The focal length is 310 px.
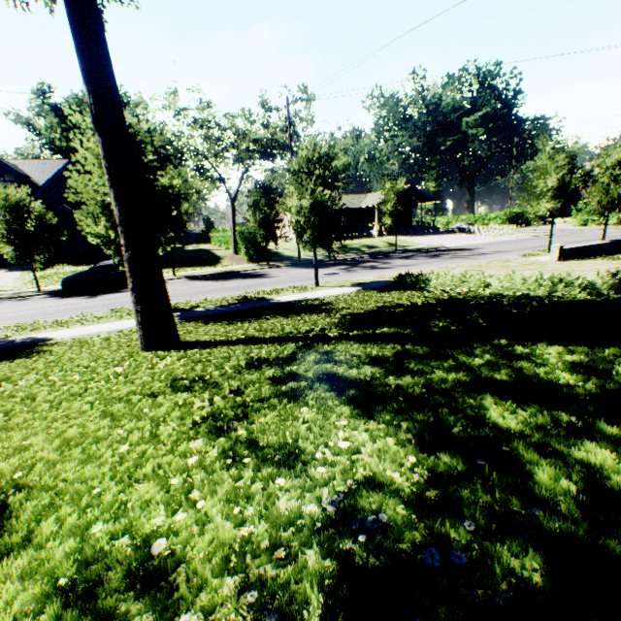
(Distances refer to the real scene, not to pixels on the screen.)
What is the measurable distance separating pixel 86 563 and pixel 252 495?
0.95 metres

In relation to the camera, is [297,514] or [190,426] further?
[190,426]

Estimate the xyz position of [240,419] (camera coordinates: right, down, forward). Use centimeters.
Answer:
(-71, 111, 314)

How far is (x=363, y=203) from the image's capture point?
4606 cm

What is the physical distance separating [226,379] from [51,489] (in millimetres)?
2215

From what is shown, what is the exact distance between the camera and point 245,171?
99.2 ft

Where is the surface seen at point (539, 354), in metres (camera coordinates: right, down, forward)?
(2.80, 0.54, 3.80)

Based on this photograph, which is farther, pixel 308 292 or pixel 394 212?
pixel 394 212

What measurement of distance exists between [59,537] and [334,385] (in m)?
2.57

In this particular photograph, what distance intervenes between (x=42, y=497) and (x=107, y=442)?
2.19ft

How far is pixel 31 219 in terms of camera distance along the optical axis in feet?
62.4

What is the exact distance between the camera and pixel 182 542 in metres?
1.80

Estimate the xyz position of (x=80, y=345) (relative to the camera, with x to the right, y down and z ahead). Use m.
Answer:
(-6.41, 0.99, 8.64)

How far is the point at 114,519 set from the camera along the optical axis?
2.02 m

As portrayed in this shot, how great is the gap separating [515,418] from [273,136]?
27.6 metres

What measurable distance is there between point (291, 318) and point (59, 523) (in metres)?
7.13

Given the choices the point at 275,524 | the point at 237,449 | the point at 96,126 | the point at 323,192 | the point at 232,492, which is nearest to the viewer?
the point at 275,524

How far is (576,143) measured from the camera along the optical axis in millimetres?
18141

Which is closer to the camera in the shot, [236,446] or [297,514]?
[297,514]

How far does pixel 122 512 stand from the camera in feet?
6.79

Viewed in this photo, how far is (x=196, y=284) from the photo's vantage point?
18734 mm

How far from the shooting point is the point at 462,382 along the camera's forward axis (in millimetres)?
3254

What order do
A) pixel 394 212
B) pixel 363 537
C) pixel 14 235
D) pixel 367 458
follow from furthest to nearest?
pixel 394 212
pixel 14 235
pixel 367 458
pixel 363 537
